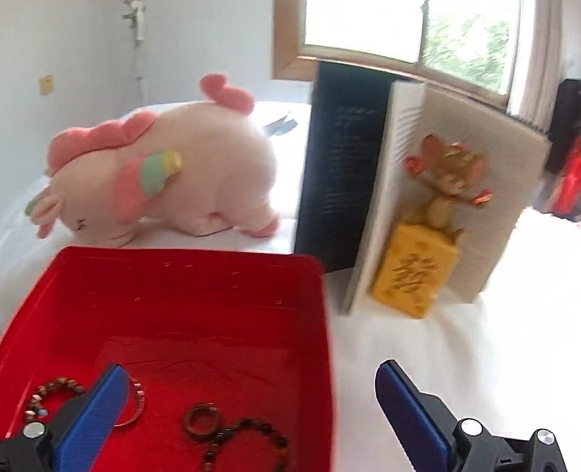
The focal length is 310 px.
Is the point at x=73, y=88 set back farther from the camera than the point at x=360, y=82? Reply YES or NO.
YES
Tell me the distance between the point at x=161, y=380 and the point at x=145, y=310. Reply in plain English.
About 3.2 inches, straight-line.
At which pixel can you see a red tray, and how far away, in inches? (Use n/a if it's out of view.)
x=202, y=255, 9.8 inches
